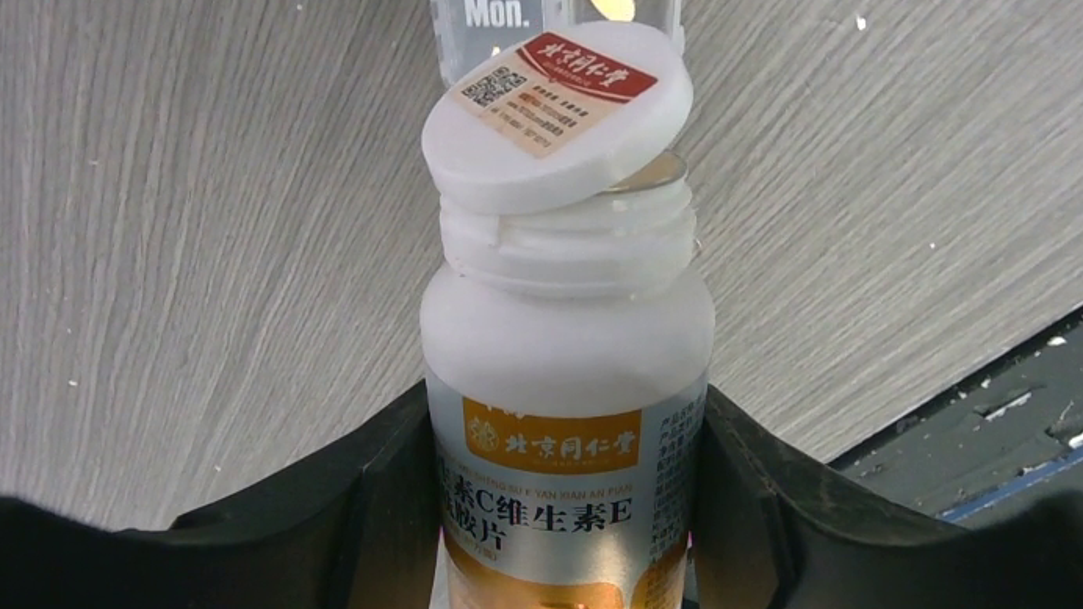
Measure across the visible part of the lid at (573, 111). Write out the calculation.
True span: about 3.7 cm
Edges: (434, 178), (681, 60)
Span in the image = sqrt((681 - 434)^2 + (178 - 60)^2) = 274 px
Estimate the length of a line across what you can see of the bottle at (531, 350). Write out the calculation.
True span: about 4.4 cm
Edges: (424, 350), (709, 350)
Span in the image = 709 - 424 = 285 px
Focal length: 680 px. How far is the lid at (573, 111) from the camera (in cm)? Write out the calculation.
Distance = focal length * true span / span in the image = 680 * 3.7 / 274 = 9.2 cm
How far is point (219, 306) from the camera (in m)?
0.26
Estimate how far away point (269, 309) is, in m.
0.25
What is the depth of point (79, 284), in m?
0.26
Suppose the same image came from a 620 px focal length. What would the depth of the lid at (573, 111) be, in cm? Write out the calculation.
Distance = focal length * true span / span in the image = 620 * 3.7 / 274 = 8.4 cm
